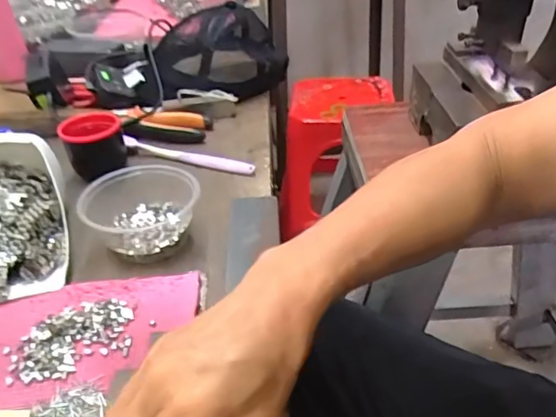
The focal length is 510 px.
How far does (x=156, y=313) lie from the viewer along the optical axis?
40.5 centimetres

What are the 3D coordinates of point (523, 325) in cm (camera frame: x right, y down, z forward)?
(56.0, 26.7, 112.1)

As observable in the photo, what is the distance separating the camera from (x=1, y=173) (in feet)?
1.622

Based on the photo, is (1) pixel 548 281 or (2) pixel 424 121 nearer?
(2) pixel 424 121

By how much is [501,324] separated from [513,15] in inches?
34.94

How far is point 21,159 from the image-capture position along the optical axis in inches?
21.22

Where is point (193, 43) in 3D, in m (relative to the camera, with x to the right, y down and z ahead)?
(-0.126, -0.245, 0.801)

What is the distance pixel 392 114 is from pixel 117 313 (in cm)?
53.6

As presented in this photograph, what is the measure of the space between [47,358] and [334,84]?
47.54 inches

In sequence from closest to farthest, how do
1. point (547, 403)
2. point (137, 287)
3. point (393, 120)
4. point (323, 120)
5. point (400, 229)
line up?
point (400, 229) → point (137, 287) → point (547, 403) → point (393, 120) → point (323, 120)

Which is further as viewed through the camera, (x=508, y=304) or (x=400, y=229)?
(x=508, y=304)

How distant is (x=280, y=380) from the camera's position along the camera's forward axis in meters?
0.249

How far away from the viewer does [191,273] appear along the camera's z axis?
0.445m

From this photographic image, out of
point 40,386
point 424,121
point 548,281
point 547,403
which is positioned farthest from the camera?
point 548,281

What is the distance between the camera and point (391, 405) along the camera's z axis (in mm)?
547

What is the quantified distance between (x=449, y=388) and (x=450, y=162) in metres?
0.307

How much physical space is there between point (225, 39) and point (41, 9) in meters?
0.419

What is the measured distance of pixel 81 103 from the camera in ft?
2.493

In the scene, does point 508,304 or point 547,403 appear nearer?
point 547,403

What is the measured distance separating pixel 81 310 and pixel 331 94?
43.51 inches

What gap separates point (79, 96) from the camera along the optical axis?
0.786m

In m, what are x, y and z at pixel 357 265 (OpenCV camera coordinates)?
(0.046, 0.033, 0.287)

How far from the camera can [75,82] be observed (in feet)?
2.621
